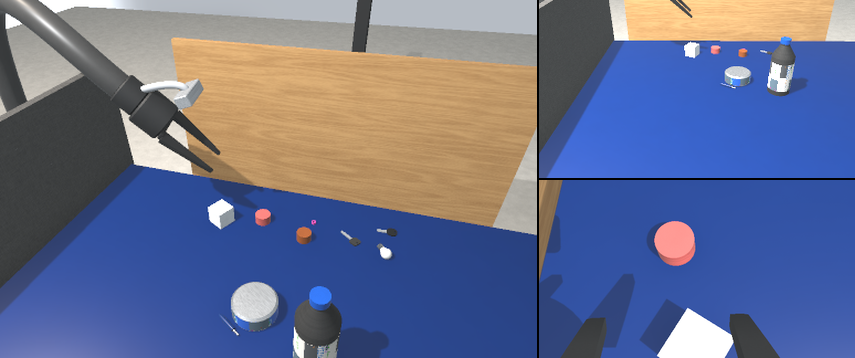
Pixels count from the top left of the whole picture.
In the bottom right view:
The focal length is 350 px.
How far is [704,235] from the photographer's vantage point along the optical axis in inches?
13.12

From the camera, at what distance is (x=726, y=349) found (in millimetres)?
260

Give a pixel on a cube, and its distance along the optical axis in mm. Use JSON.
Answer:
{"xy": [697, 348], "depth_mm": 261}

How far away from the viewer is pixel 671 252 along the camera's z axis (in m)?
0.307

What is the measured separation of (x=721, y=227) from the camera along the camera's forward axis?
1.099 ft

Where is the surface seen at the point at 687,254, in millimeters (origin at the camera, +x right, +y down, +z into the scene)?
(-9, -13, 309)

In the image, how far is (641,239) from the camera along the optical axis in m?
0.334

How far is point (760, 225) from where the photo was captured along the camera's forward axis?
1.097ft

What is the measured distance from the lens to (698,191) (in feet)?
1.142

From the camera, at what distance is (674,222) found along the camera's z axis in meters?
0.315

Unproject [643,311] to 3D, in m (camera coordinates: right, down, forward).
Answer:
(-0.048, 0.037, 0.313)

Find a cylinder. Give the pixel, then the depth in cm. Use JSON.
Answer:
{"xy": [675, 243], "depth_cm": 30.9}
